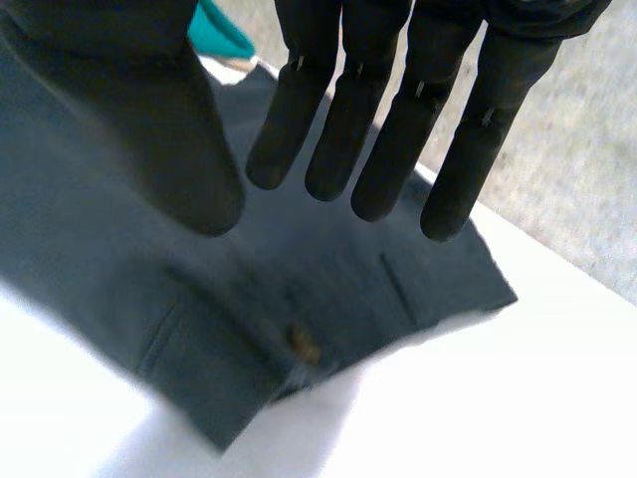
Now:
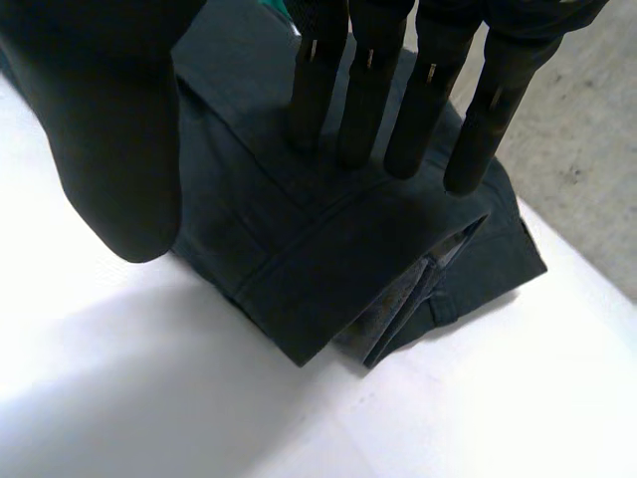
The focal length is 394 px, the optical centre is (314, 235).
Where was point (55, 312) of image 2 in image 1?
out of view
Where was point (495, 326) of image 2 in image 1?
[454, 337]
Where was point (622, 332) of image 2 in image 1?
[572, 304]
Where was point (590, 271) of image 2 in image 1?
[534, 247]
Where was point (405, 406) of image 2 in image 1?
[378, 459]
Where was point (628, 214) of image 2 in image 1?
[556, 187]
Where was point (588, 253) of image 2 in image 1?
[529, 230]
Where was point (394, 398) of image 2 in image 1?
[365, 453]
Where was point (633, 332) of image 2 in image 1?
[582, 300]
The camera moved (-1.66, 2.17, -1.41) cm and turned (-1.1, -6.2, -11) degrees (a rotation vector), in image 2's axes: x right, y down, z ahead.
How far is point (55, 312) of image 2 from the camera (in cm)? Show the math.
Match in image 1: out of view, so can't triangulate
Depth by eye ~ 15.2 cm
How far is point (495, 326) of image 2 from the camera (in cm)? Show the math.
Match in image 1: (454, 337)
Lens distortion: small
With the camera's turn undone = (454, 337) rotated by (1.1, 6.2, 11) degrees = (480, 363)
Parallax in y = 363 - 326 = 37 px
Pixels from centre = 363 - 235 = 128 px
Depth = (focal length * move down - pixels from centre * move ahead) / parallax = (394 * 2.17 - 128 * (-1.41)) / 37 = (854.98 - (-180.48)) / 37 = 1035.46 / 37 = 28.0 cm
